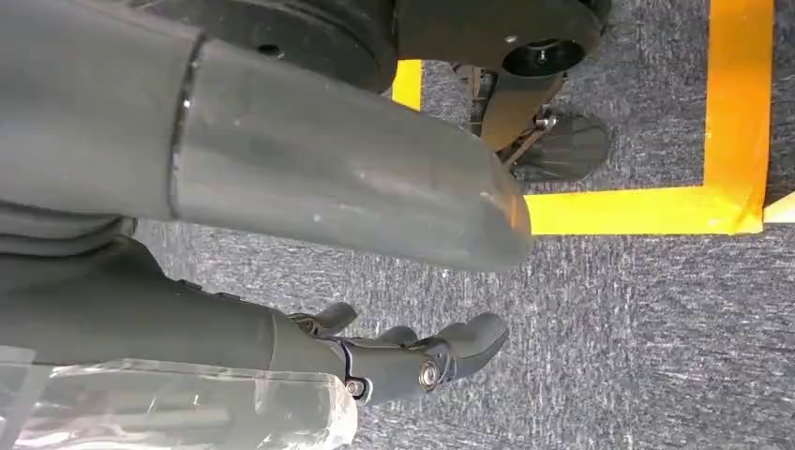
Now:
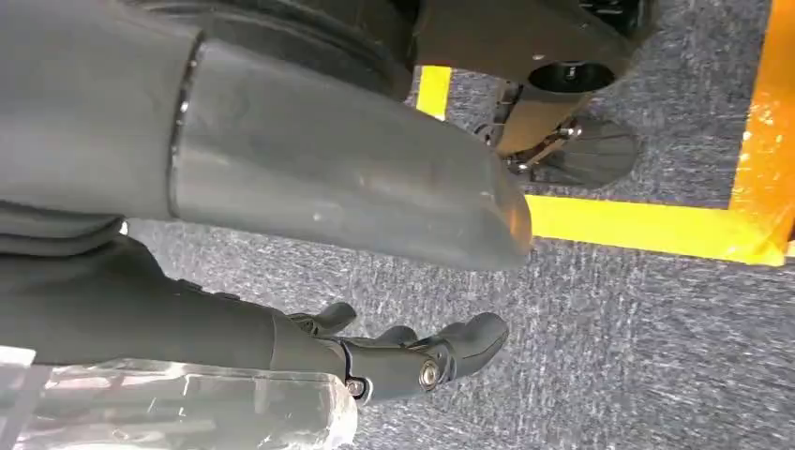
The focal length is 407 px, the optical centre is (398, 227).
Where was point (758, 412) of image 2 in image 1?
[765, 378]
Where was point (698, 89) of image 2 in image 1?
[657, 76]
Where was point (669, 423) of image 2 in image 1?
[681, 403]
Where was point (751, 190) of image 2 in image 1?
[721, 164]
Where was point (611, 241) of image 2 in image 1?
[598, 230]
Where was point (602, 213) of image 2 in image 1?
[584, 204]
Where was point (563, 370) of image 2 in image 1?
[569, 365]
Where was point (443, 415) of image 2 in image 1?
[455, 430]
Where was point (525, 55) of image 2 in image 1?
[498, 39]
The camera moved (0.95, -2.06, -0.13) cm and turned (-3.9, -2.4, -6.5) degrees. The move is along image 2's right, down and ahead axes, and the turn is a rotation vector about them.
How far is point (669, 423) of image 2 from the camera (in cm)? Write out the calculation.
Match in image 1: (681, 403)
Lens distortion: small
Corrected for the turn = (681, 403) rotated by (3.9, 2.4, 6.5) degrees = (678, 407)
Disparity in y = 407 - 423 = -16 px
Pixels from centre = 407 - 227 = 180 px
Depth = (focal length × move down - pixels from centre × move ahead) / disparity = (407 × (-2.06) - 180 × (-0.13)) / (-16) = (-838.42 - (-23.4)) / (-16) = -815.02 / (-16) = 50.9 cm
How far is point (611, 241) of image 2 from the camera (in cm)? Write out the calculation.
Match in image 1: (598, 230)
Lens distortion: small
Corrected for the turn = (598, 230) rotated by (3.9, 2.4, 6.5) degrees = (619, 226)
Disparity in y = 226 - 241 = -15 px
Pixels from centre = 226 - 227 = -1 px
Depth = (focal length × move down - pixels from centre × move ahead) / disparity = (407 × (-2.06) - (-1) × (-0.13)) / (-15) = (-838.42 - 0.13) / (-15) = -838.55 / (-15) = 55.9 cm
